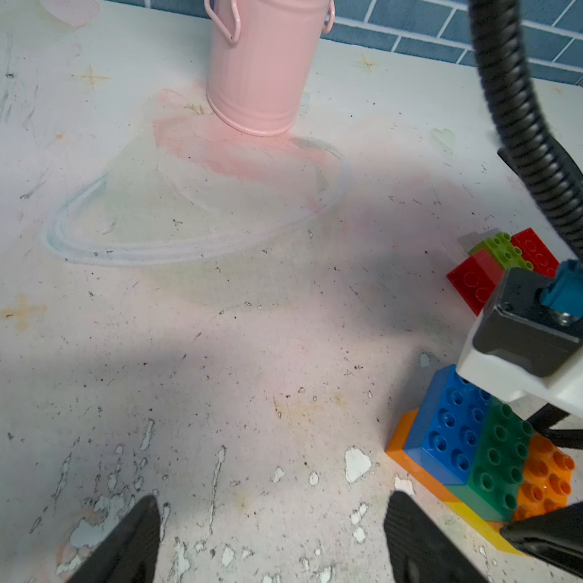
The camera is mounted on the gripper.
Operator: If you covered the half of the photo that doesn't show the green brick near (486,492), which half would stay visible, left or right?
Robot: right
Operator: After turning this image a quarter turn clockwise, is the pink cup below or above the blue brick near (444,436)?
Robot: above
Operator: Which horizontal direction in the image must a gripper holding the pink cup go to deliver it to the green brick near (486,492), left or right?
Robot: right
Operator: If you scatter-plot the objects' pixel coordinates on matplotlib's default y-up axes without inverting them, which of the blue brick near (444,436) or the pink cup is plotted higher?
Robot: the blue brick
